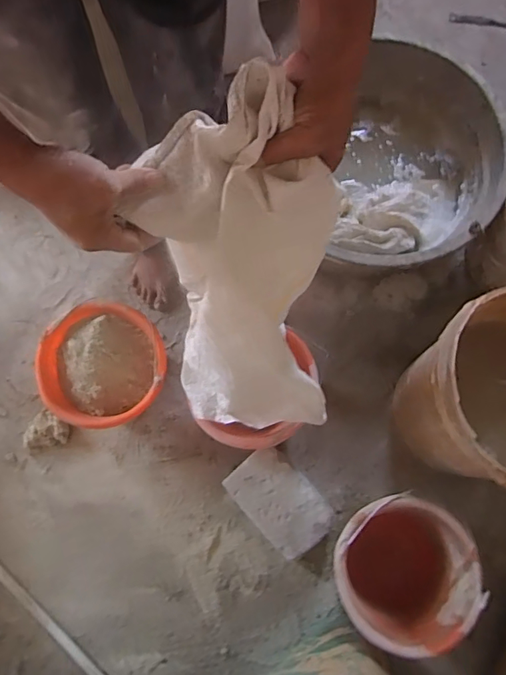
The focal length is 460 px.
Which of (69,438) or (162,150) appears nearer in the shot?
(162,150)

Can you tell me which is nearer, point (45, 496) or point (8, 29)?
point (8, 29)

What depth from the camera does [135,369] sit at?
0.87 meters

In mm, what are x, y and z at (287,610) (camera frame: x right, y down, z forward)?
(64, 497, 843)

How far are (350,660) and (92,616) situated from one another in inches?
18.72

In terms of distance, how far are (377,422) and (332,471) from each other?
0.430ft

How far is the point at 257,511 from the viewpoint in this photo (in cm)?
82.5

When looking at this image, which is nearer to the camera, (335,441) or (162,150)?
(162,150)

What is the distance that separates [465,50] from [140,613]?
148.5 centimetres

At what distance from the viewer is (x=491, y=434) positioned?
0.71 m

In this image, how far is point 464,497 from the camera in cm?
90.5

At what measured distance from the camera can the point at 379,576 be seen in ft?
2.63

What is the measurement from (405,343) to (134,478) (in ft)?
2.06

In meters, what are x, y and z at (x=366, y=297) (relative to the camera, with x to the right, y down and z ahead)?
(0.248, -0.088, 1.014)

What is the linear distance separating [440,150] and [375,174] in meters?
0.14

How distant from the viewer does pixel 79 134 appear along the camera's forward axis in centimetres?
61.4

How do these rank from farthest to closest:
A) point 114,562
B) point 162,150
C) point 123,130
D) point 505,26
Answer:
point 505,26
point 114,562
point 123,130
point 162,150

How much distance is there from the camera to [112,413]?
85.1 cm

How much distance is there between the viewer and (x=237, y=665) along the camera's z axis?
0.82m

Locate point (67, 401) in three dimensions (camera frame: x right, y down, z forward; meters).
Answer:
(-0.344, 0.118, 0.862)

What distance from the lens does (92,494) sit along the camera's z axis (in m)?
0.92

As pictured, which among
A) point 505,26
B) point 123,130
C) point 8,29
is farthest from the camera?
point 505,26

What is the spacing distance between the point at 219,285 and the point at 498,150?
0.72 metres
